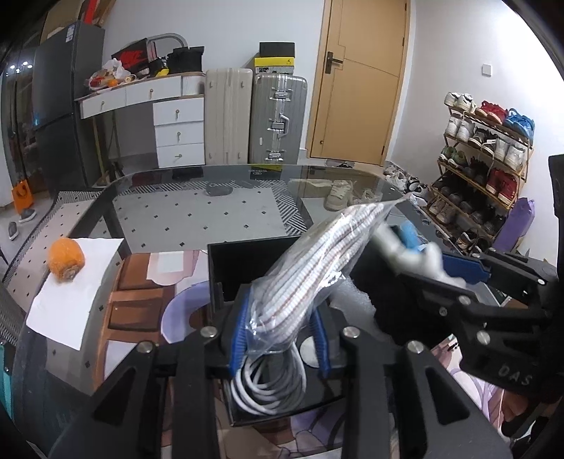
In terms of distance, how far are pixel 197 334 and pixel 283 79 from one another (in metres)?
1.37

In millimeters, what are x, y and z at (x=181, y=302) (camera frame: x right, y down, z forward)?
(-89, 61, 175)

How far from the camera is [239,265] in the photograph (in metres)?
0.16

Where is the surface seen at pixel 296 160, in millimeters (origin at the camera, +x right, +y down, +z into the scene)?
(118, -510, 1415)

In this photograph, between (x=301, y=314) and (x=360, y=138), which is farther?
(x=360, y=138)

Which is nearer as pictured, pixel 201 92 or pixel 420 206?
pixel 201 92

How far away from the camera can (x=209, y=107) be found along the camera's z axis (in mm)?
1087

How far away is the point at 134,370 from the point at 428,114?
2.11 meters

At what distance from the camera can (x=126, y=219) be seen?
26.8 cm

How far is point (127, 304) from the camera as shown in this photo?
16.0cm

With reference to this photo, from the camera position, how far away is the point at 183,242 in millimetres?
244

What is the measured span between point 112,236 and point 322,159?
1.91 metres

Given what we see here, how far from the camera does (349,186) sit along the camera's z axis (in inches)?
17.31

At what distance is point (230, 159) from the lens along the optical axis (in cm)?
134.7

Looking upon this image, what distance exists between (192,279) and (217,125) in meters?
1.25

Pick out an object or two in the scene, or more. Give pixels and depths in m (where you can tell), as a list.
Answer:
- bagged cord [317, 261]
- black box [247, 261]: 0.159 m
- white cable coil [271, 385]

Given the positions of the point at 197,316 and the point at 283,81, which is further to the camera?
the point at 283,81

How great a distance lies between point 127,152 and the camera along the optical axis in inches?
54.61
